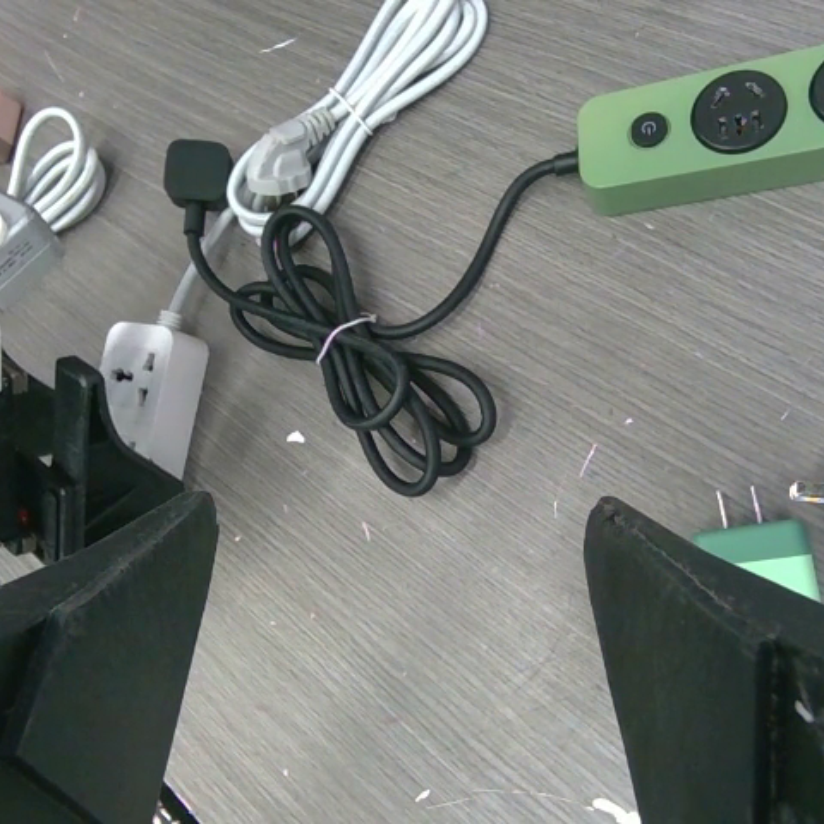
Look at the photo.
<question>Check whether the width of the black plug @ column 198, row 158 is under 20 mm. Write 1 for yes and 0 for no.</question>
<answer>0</answer>
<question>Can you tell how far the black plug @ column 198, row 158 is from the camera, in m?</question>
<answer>Approximately 0.409 m.</answer>
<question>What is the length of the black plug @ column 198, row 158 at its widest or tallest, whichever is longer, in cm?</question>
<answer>It's 5.0 cm long.</answer>
